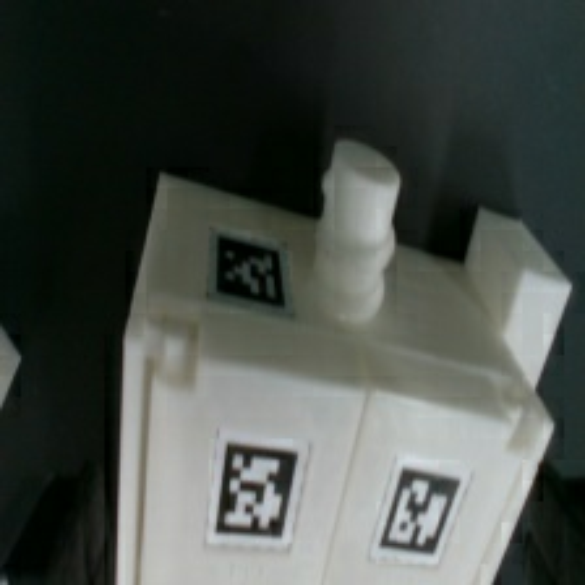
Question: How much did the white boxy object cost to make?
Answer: Can't tell from the photo

Question: In the real world, how wide is the short white peg @ (359, 223)? In cm, please. A rough figure will do. Leave out the unit.
Answer: 2

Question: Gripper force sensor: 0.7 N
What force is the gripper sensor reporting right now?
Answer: 0.7 N

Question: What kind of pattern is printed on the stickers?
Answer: Black and white blocky, code-like squares

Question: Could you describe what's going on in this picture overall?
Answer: A white, boxy object with three black and white code stickers sits against a dark background. A rounded, ridged post sticks up from its top, and a blocky piece juts out near the right side. Part of another pale object peeks in at the left edge.

